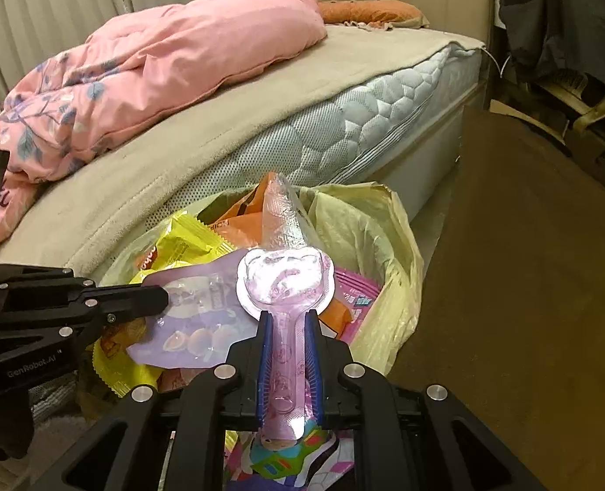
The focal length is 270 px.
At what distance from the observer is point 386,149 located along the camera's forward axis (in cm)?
34.4

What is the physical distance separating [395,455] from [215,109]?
34.3cm

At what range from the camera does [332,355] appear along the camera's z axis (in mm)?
89

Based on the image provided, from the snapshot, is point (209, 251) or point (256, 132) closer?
point (209, 251)

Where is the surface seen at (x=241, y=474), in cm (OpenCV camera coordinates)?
(-2.4, 9.5, 8.0)

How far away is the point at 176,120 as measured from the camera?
0.944 ft

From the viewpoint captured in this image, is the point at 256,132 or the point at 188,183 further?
the point at 256,132

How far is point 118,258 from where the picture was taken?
0.575ft

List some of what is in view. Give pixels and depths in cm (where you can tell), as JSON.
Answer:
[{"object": "pink lollipop-shaped wrapper", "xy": [284, 284], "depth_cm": 13.5}, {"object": "brown floor", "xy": [528, 308]}, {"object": "pack", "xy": [195, 313], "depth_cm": 13.8}, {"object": "mattress", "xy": [357, 133], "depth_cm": 30.5}]

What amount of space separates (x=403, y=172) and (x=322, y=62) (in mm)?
290

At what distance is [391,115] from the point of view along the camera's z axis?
0.332 metres

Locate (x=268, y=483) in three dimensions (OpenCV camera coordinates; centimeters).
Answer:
(-1.2, 9.6, 7.7)

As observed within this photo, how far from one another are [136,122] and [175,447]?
0.361 m

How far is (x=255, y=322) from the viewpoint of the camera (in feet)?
0.428

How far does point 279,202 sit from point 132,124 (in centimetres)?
26.7

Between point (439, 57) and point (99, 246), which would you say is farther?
point (439, 57)

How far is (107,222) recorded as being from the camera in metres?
0.180

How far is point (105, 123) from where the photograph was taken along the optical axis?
25.5 cm
